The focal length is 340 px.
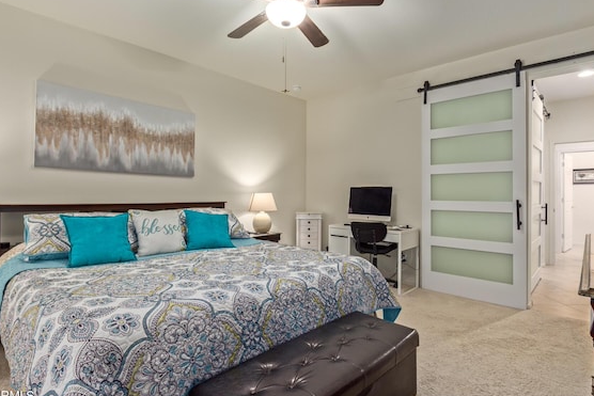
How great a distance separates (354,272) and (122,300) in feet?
4.53

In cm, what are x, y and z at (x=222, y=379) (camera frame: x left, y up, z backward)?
(30, -74, -140)

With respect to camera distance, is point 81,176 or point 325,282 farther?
point 81,176

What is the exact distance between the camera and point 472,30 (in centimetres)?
305

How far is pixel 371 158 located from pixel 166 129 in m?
2.62

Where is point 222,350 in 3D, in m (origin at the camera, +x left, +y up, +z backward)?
(0.32, -0.66, -1.49)

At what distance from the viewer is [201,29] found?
3.07 meters

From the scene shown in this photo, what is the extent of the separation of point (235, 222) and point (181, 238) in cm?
74

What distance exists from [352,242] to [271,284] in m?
2.90

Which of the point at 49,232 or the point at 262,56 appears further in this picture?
the point at 262,56

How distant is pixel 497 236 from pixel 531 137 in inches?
42.3

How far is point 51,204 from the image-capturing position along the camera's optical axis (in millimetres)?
2963

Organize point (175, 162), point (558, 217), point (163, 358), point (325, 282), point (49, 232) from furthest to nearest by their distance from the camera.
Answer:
point (558, 217), point (175, 162), point (49, 232), point (325, 282), point (163, 358)

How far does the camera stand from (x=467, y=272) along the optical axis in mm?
3788

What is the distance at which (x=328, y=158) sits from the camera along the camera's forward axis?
510 cm

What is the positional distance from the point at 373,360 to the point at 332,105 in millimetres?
4103

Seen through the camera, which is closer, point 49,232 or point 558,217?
point 49,232

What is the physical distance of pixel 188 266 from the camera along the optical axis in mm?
2244

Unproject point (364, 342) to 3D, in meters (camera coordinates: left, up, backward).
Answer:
(-0.34, -0.71, -1.69)

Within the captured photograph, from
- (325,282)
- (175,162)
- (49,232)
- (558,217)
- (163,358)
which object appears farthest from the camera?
(558,217)

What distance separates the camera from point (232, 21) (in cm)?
293

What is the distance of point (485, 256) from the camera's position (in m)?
3.65

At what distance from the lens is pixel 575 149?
5.10 metres
